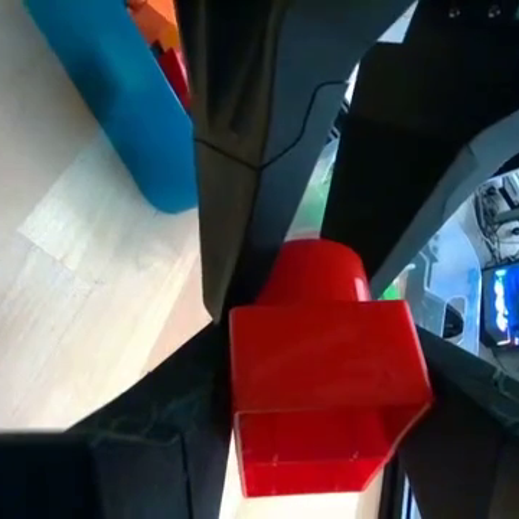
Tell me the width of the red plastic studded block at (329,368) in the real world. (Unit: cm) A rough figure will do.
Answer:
To fit around the red plastic studded block at (329,368), the fingers should spread 3 centimetres.
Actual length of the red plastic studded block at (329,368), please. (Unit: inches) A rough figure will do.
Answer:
The estimated length of the red plastic studded block at (329,368) is 2 inches.
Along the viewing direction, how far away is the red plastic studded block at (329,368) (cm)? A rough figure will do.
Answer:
The red plastic studded block at (329,368) is at a depth of 8 centimetres.
